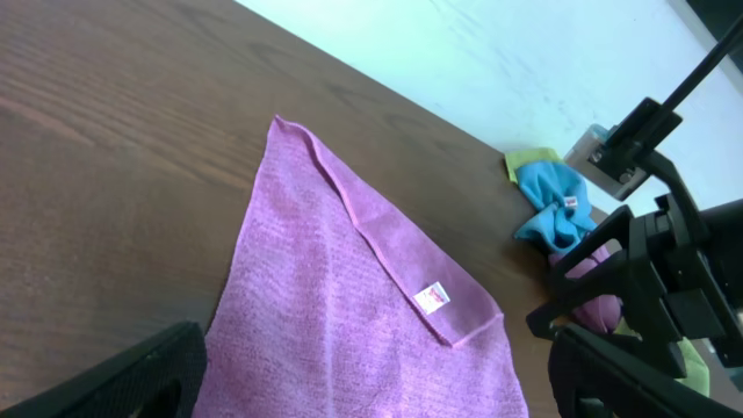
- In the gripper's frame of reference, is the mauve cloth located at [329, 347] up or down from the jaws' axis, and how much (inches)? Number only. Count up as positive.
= -5.4
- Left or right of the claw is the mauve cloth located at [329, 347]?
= left
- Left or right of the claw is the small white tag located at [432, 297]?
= right
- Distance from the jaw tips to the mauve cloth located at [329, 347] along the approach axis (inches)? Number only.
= 5.1
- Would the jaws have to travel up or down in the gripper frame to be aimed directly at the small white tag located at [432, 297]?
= down
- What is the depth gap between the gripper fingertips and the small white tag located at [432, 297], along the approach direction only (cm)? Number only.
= 22.3
